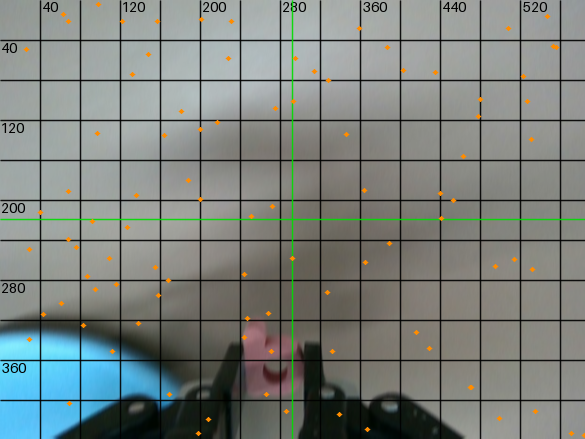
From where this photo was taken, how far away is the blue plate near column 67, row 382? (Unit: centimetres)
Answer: 23.0 centimeters.
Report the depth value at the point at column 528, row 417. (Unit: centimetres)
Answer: It's about 26.6 centimeters away.
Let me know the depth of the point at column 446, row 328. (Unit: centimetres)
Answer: The point at column 446, row 328 sits about 24.0 centimeters away.
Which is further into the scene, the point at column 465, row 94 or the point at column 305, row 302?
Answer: The point at column 305, row 302, I'd say.
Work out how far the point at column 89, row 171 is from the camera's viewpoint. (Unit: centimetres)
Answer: About 19.8 centimeters from the camera.
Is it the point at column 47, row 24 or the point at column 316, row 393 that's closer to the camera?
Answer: The point at column 316, row 393 is nearer the lens.
